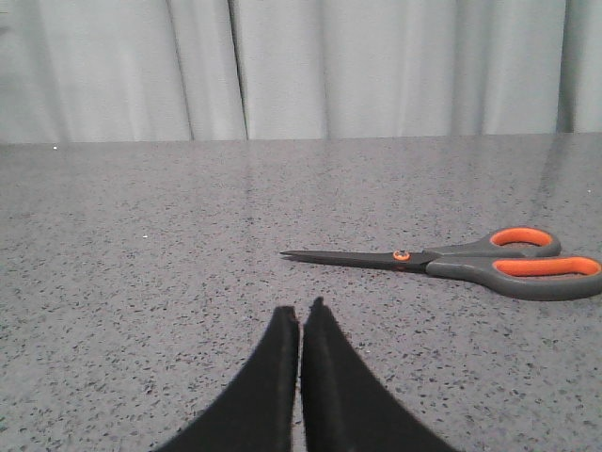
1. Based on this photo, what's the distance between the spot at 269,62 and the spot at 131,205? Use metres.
0.254
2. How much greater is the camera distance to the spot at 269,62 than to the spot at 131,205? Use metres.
0.148
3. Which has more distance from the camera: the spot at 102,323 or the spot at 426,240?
spot at 426,240
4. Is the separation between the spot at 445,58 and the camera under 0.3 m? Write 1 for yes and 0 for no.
0
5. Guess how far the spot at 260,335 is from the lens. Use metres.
0.246
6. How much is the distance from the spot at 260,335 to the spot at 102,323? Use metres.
0.089
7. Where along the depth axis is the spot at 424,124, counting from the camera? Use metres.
0.594
